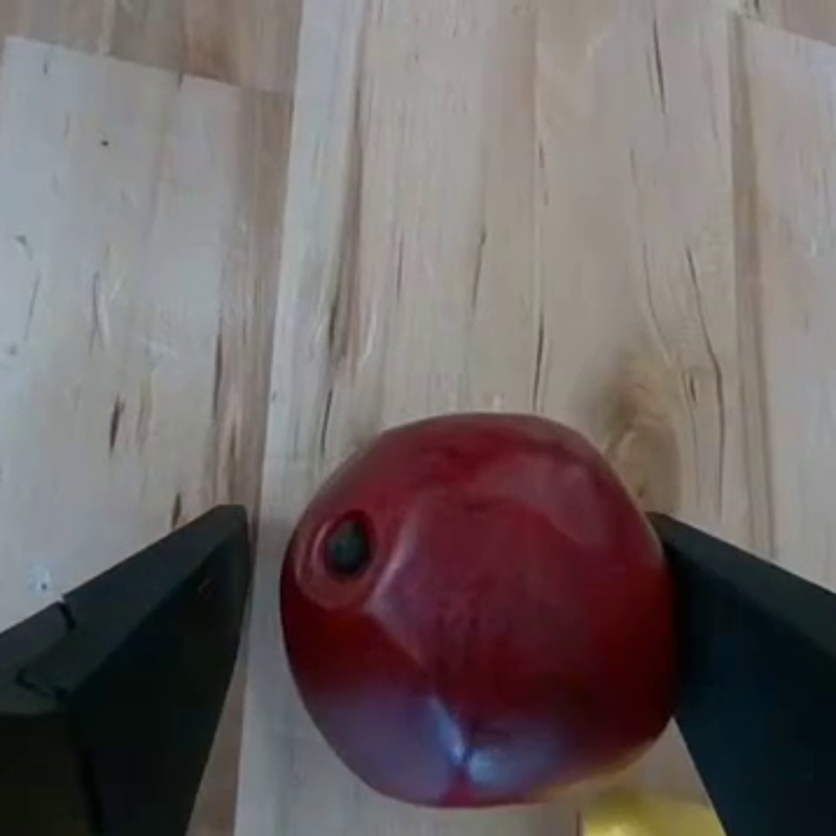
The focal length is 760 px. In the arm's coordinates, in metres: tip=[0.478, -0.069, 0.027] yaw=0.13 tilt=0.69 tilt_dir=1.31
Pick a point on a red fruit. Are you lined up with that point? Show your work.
Red fruit: at (482, 594)
Where the gripper would land if lowered straight down: (439, 558)
Gap right in the image ≈ -0.007 m (as if seen from straight overhead; perspective puts the point's pixel right of the landing spot)
Gap up in the image ≈ -0.007 m
Image right, in the arm's axes = (cos(yaw), sin(yaw)) = (cos(0.13), sin(0.13)) = (0.992, 0.130)
Image up, in the arm's axes = (-sin(yaw), cos(yaw)) = (-0.130, 0.992)
Move = gap right · image right + gap up · image up = -0.007 · (0.992, 0.130) + (-0.007) · (-0.130, 0.992) = (-0.006, -0.008) m
Target = tip + move = (0.478, -0.069) + (-0.006, -0.008) = (0.472, -0.077) m
Distance to move = √((-0.006)² + (-0.008)²) = 0.010 m
Lined up (within 0.02 m)? 0.010 < 0.02, so yes
